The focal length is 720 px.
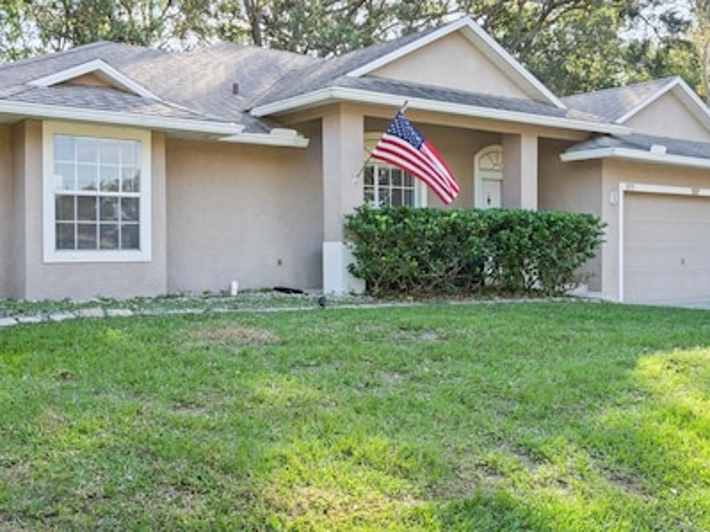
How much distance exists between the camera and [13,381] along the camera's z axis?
15.5 ft

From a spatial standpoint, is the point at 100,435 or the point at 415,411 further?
the point at 415,411

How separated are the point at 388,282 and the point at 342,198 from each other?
1.44 metres

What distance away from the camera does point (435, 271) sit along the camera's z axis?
10.7 metres

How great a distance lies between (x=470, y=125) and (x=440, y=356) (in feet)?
23.1

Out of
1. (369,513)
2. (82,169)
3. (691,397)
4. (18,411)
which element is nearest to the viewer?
(369,513)

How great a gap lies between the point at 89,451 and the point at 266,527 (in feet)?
3.68

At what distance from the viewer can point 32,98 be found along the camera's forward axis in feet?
28.1

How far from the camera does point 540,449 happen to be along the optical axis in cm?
419

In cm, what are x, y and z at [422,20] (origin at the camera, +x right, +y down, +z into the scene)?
(233, -855, 2506)

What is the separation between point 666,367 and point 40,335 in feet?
17.9

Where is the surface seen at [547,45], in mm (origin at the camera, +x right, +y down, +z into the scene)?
(7204, -8328, 27500)

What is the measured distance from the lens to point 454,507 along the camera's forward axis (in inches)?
135

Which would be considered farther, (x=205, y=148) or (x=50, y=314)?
(x=205, y=148)

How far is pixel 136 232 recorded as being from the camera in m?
9.66

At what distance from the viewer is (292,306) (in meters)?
9.15

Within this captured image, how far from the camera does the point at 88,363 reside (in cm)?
528

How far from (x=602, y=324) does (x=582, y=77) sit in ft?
73.8

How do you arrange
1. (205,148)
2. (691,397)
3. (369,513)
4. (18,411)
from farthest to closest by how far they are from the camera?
(205,148)
(691,397)
(18,411)
(369,513)

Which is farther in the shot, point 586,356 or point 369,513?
point 586,356

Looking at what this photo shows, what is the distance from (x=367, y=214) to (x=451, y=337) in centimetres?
380

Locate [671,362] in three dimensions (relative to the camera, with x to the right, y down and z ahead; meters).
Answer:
(2.74, 0.83, 6.49)

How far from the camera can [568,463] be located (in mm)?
4057
